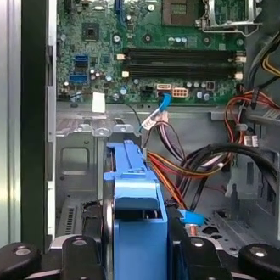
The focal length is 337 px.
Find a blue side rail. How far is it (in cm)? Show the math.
Pixel: (135, 228)
Edges: (111, 217), (166, 212)
Size in the image = √((166 − 111)² + (217 − 212)²) = 55 px
True size ≈ 2.2 cm
Depth = focal length × true size ÷ size in the image = 337 × 2.2 ÷ 55 = 13.5 cm
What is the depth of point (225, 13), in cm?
42.6
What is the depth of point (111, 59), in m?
0.42
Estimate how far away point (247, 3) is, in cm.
40.7
